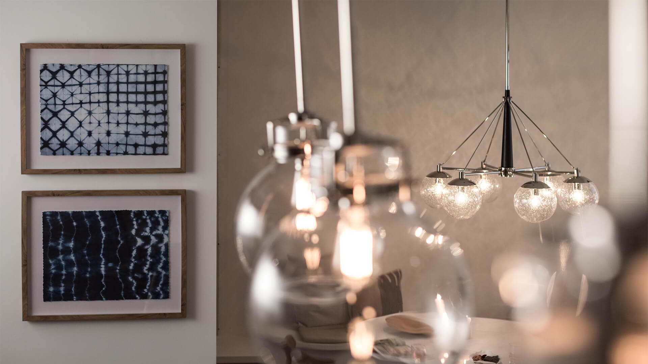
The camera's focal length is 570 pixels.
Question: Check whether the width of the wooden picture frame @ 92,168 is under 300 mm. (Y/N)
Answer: N.

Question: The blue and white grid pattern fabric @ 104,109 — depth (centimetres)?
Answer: 241.2 cm.

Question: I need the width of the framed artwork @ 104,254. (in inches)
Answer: 27.4 in.

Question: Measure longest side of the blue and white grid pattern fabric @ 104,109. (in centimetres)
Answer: 53.0 cm.

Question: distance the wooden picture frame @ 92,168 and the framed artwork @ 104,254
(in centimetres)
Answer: 37.0 cm.

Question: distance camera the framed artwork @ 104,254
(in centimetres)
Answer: 243.8 cm.

